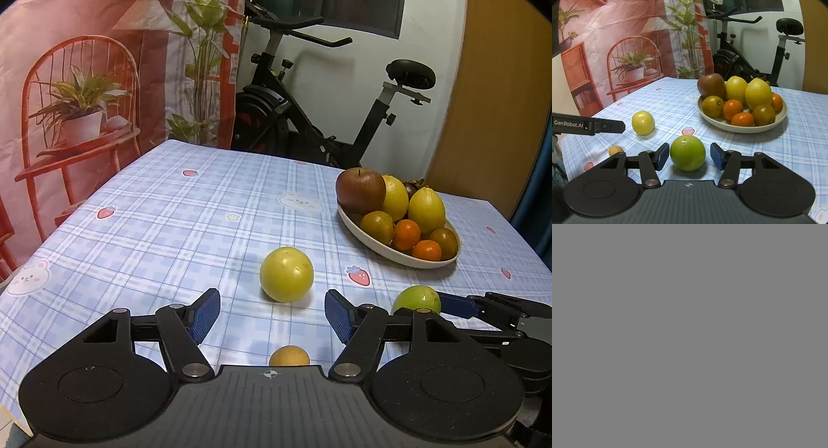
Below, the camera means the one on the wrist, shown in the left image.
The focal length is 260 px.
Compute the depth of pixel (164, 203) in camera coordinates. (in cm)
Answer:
32.1 cm, roughly.
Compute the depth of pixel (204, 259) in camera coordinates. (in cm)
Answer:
25.1 cm, roughly.
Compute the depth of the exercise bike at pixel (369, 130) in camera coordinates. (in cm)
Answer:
93.4 cm, roughly.
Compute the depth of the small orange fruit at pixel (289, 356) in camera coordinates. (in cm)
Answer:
15.7 cm, roughly.
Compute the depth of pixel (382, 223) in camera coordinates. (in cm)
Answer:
27.3 cm, roughly.
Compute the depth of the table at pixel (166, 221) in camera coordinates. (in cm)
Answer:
29.2 cm, roughly.
